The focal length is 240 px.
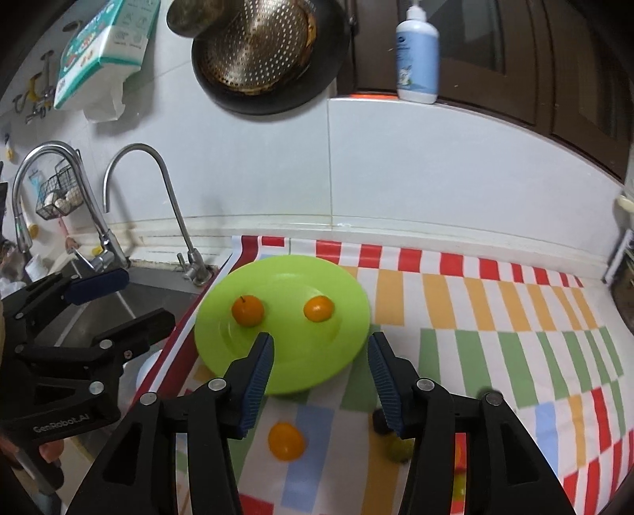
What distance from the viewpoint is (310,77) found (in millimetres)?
228

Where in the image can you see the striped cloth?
[495,317]

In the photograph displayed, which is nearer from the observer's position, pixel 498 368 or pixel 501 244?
pixel 498 368

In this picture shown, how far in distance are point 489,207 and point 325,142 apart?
0.912 feet

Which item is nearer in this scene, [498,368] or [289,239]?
[498,368]

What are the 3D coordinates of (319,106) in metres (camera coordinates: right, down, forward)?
(-0.002, -0.225, 0.276)

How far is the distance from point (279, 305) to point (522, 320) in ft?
1.179

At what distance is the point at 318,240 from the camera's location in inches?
15.71

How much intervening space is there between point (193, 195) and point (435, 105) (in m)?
0.437

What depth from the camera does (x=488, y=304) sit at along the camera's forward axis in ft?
0.981

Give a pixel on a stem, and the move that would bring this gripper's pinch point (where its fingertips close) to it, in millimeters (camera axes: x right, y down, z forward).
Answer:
(242,299), offset (-94, -5, 148)

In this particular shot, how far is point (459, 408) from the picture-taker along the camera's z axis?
0.064 meters

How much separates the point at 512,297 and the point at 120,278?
0.492 m

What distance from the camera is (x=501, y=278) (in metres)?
0.337

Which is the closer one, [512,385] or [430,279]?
[512,385]

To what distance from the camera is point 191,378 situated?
23.8 cm

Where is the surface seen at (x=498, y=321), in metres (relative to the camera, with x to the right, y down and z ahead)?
(0.251, 0.070, 0.273)

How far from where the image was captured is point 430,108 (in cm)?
24.8

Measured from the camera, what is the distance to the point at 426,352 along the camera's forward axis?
0.255 metres
